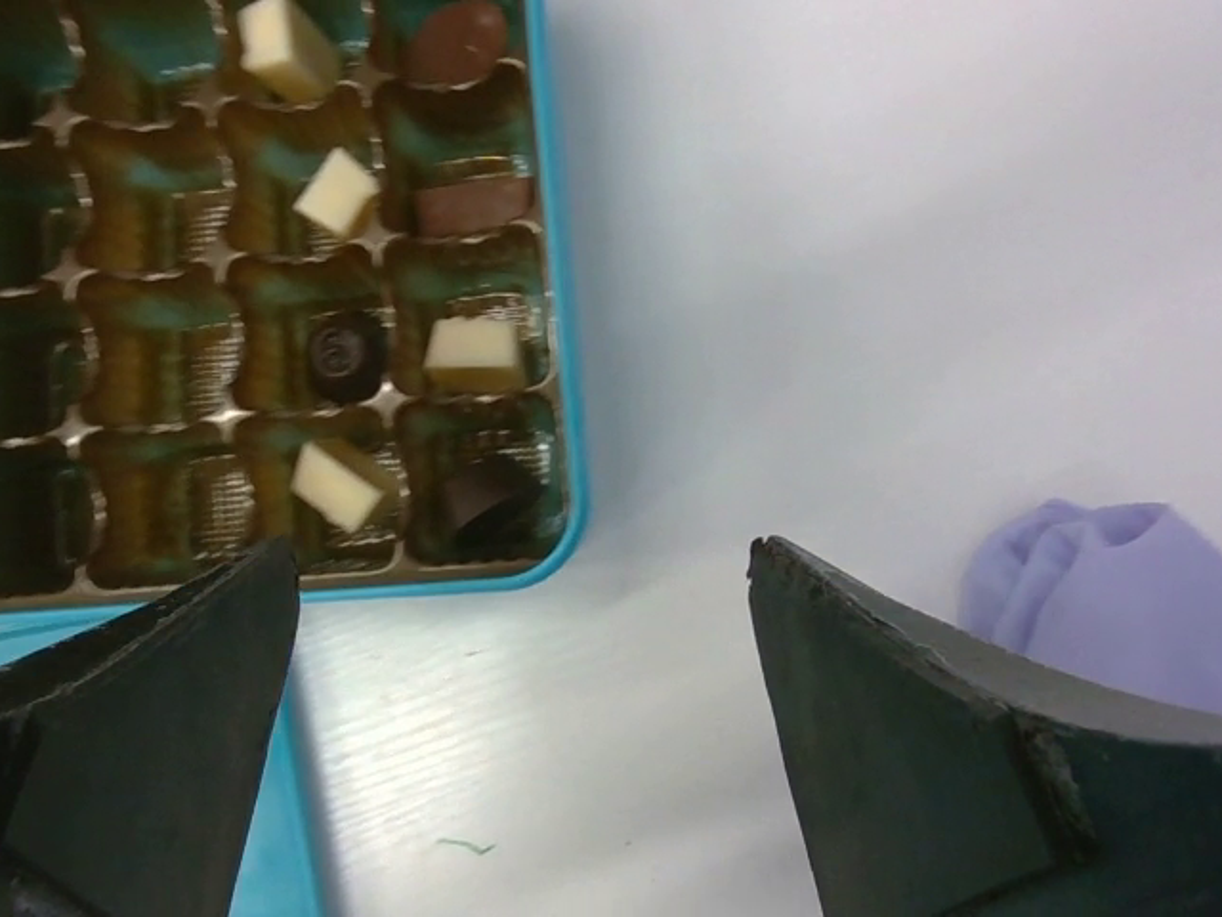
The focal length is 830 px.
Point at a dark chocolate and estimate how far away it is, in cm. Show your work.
Location: (489, 491)
Endpoints: (445, 505), (540, 493)
Size in the image = √((540 − 445)² + (505 − 493)²) = 96 px
Actual size ≈ 2.7 cm
Distance from the camera = focal length × actual size / size in the image = 830 × 2.7 / 96 = 23.3 cm
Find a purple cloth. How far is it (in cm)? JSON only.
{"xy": [1102, 591], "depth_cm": 17.8}
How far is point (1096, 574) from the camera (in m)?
0.179
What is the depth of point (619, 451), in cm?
25.4
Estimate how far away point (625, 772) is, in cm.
24.8
